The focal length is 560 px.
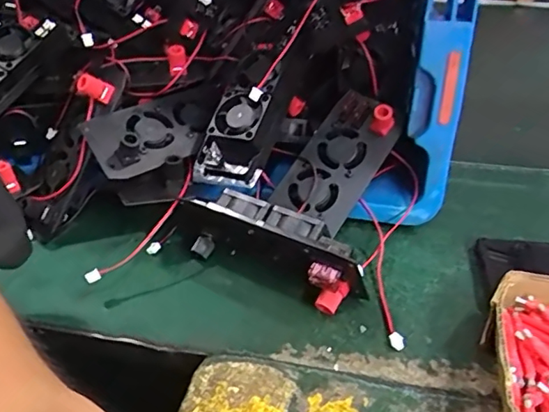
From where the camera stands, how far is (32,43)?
0.454m

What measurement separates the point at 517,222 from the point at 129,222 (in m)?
0.307

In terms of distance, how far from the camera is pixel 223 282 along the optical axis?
15.24 inches

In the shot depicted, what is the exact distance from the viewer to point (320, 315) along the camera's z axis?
1.179 feet

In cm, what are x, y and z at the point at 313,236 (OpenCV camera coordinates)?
(2.5, 2.0, 35.3)

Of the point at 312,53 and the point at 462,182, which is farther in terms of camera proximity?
the point at 462,182

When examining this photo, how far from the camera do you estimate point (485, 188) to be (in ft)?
1.590

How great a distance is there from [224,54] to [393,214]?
20.8cm

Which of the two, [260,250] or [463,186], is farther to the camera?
[463,186]

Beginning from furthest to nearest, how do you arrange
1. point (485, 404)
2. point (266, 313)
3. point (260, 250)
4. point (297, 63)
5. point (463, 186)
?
point (463, 186) → point (297, 63) → point (260, 250) → point (266, 313) → point (485, 404)

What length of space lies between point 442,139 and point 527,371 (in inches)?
6.37

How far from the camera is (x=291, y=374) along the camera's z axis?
1.035ft

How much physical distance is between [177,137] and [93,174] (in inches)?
3.64

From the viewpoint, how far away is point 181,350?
340 millimetres

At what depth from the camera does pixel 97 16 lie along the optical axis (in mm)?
494

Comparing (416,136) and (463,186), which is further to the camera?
(463,186)

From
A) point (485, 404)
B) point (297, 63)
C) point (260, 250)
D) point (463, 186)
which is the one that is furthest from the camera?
point (463, 186)

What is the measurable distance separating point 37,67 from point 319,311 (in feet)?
1.004

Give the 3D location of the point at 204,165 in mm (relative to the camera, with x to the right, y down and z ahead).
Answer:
(-53, -31, 420)

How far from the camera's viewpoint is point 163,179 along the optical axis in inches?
16.10

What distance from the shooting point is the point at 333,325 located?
354 mm

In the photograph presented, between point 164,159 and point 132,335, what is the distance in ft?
0.426

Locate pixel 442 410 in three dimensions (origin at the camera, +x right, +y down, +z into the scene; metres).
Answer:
(0.089, 0.108, 0.296)
